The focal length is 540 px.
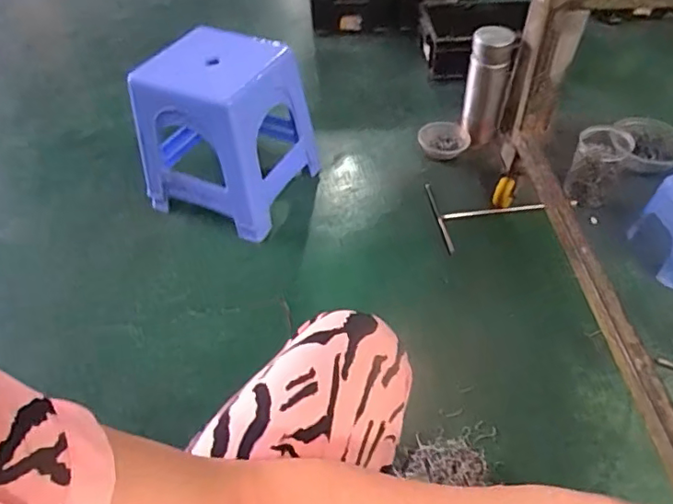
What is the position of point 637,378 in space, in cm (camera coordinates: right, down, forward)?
(37.1, 15.6, 65.7)

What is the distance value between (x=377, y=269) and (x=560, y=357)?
14.13 inches

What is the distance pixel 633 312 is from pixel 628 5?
0.54 metres

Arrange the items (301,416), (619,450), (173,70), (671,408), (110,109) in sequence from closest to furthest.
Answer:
(301,416), (671,408), (619,450), (173,70), (110,109)

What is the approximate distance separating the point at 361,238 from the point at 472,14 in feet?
3.14

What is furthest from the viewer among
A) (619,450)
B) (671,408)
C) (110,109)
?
(110,109)

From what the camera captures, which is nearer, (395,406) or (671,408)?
(395,406)

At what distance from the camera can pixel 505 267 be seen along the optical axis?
1030 mm

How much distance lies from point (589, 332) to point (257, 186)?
63.9cm

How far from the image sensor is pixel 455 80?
151.7 centimetres

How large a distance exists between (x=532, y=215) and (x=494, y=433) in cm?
46.7

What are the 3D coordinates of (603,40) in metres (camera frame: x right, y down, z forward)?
(0.797, -0.633, 1.596)

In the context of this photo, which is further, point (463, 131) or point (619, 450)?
point (463, 131)

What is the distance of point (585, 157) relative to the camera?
3.544ft

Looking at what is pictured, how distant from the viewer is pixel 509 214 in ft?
3.54

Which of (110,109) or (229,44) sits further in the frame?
(110,109)

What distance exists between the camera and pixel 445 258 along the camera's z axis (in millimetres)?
1077

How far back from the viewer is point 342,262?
1.02 meters

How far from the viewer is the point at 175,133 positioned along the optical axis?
105.7 cm

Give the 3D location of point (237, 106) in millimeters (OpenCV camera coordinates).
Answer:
(-165, -242, 909)

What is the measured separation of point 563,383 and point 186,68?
0.83 m

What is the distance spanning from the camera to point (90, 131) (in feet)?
4.88

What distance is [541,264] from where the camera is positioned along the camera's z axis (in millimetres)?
1002
